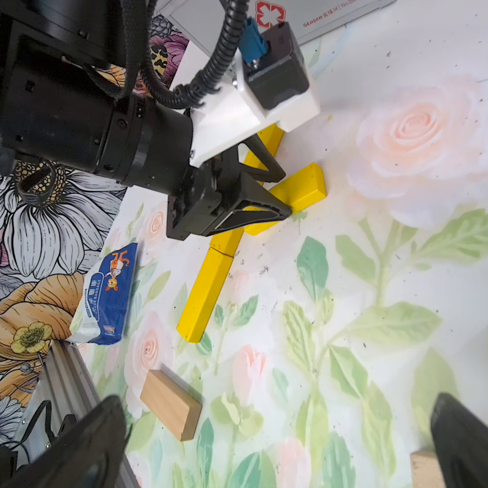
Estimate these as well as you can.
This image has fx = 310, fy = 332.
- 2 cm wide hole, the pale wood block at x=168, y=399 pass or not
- No.
